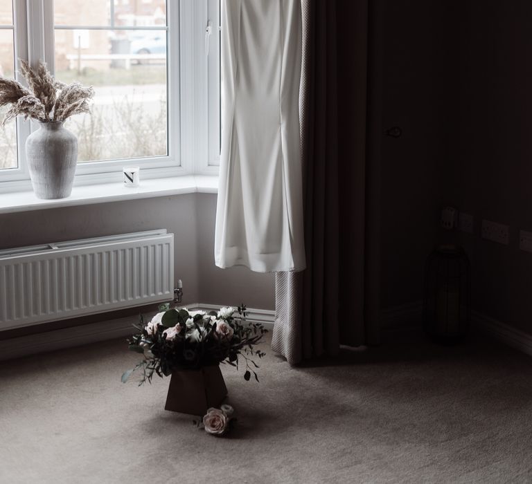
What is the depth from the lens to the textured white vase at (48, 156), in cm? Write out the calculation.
Edge pixels: (51, 122), (51, 200)
Actual span across the line of sight ≈ 33.1 cm
Apparent span = 200 - 122 = 78 px
Focal length ≈ 780 px
Depth = focal length × actual span / apparent span = 780 × 33.1 / 78 = 331.0 cm
